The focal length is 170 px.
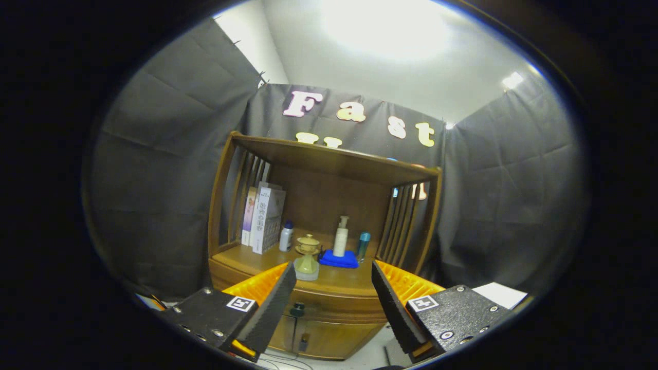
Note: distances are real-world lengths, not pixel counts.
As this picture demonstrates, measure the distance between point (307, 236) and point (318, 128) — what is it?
85.8 cm

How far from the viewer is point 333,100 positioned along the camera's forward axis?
1.157 meters

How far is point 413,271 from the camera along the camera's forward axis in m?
0.336

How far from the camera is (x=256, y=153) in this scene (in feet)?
1.671

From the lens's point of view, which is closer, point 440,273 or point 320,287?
point 320,287

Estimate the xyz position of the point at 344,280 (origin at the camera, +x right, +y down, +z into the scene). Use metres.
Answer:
(0.028, 0.286, 0.410)

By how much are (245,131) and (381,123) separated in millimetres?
1004

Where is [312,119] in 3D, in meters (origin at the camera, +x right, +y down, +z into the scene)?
(-0.157, -0.600, 1.110)

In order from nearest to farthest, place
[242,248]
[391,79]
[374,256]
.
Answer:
[242,248] → [374,256] → [391,79]

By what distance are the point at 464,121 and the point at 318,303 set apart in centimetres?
164.0

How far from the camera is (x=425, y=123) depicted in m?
1.171

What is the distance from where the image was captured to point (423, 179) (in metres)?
0.436

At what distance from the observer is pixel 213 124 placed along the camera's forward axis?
0.791 metres

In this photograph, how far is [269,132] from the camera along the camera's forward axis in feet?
3.520

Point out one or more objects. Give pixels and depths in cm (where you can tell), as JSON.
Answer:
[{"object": "small dark knob", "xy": [297, 309], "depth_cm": 30.9}, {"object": "wooden cabinet", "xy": [241, 262], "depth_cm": 38.1}, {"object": "white pump bottle", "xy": [340, 237], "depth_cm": 60.3}, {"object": "white sheet", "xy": [501, 294]}, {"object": "small white bottle", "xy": [286, 237], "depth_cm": 54.9}, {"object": "countertop", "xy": [339, 279], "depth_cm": 41.4}]

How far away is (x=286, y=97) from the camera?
1.129 metres

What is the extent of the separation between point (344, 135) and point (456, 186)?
919 mm

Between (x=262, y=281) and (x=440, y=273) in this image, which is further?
(x=440, y=273)
